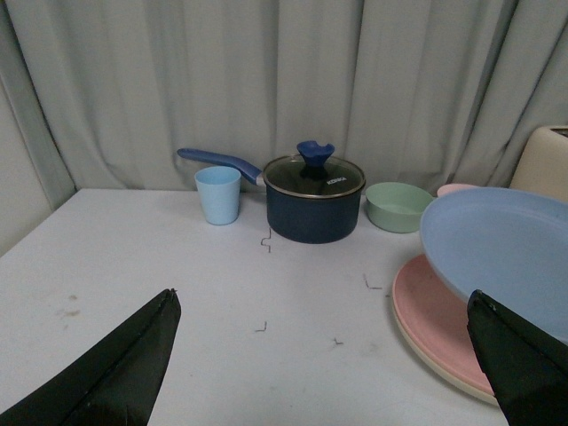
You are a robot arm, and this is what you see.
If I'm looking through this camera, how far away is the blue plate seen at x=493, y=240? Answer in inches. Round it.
It's roughly 16 in from the lens.
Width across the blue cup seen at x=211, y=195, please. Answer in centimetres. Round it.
6 cm wide.
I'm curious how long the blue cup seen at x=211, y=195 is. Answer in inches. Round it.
Maybe 4 in.
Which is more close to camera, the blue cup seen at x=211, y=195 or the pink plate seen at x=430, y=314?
The pink plate, it seems.
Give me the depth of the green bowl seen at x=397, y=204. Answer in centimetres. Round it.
Roughly 67 cm from the viewpoint.
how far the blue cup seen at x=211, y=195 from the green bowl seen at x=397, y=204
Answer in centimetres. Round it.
It's about 34 cm.
